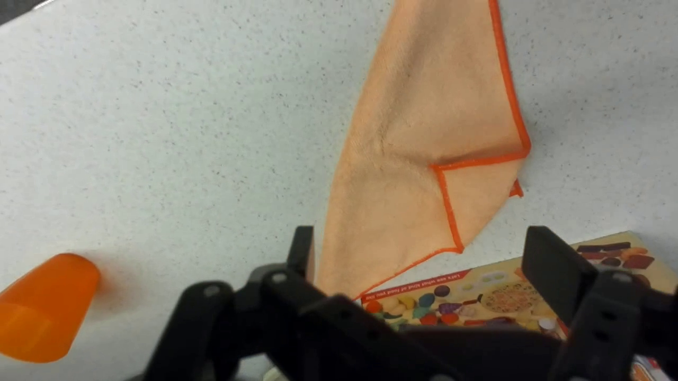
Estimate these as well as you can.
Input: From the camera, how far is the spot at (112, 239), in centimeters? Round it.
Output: about 39 cm
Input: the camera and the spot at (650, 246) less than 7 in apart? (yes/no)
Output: no
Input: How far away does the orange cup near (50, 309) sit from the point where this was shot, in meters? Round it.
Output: about 0.34 m
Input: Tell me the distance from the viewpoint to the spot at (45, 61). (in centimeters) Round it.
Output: about 30 cm
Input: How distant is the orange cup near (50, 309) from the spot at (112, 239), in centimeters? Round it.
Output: about 8 cm
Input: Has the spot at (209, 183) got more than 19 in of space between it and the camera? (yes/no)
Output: no
